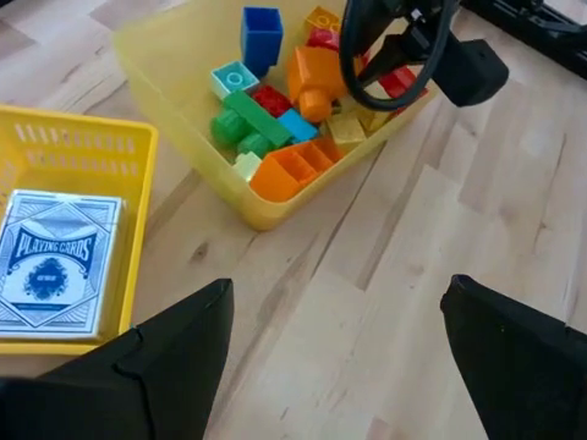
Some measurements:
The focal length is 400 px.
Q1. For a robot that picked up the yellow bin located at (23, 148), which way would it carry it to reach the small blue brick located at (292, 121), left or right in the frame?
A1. Right

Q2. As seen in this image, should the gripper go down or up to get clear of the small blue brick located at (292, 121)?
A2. Down

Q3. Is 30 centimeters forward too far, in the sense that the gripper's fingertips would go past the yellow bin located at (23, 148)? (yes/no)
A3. Yes

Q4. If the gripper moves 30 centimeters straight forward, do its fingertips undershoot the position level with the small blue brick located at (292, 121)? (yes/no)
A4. No

